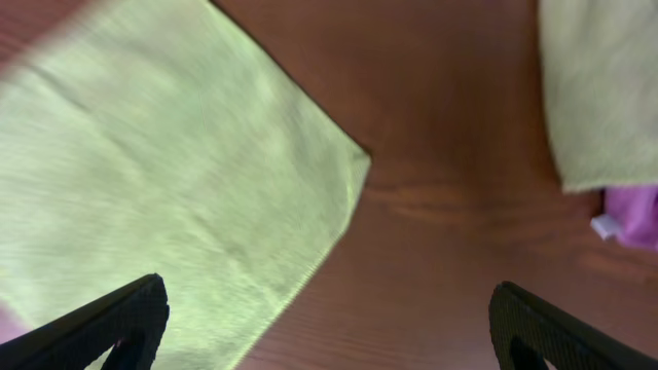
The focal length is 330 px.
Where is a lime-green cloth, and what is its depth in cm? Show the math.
Position in the image: (183, 173)
Opposite edges: (30, 323), (264, 52)
Apparent size = √((264 − 30)² + (323 − 52)²) = 358 px
Actual size ≈ 30.8 cm
Distance from the camera = focal length × actual size ÷ apparent size = 330 × 30.8 ÷ 358 = 28.4 cm
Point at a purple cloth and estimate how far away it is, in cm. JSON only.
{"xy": [631, 205], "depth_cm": 34.8}
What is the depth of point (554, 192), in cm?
37.0
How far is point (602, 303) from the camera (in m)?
0.376
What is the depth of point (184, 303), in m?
0.295
